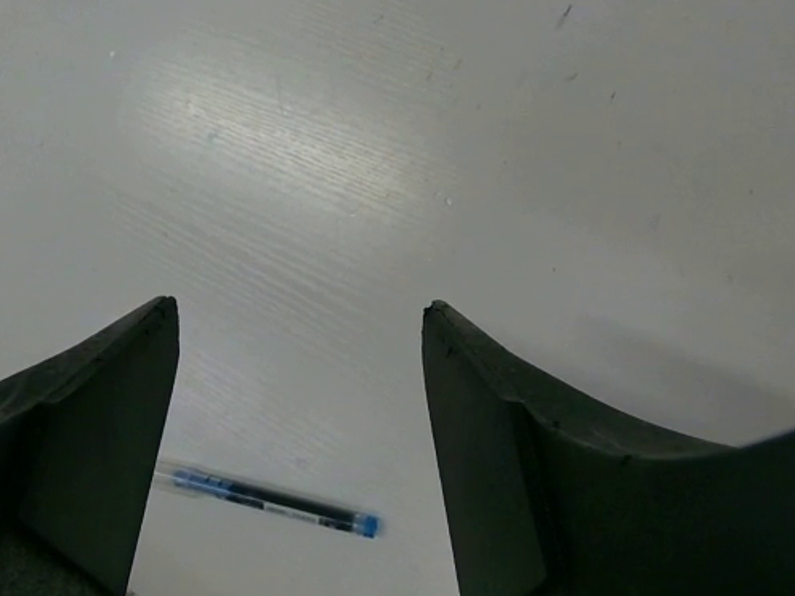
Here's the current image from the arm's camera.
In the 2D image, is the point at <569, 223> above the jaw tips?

Yes.

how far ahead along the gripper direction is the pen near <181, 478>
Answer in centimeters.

About 3.5 centimeters.

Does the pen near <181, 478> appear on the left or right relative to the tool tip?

Left!

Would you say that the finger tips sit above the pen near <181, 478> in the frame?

Yes.

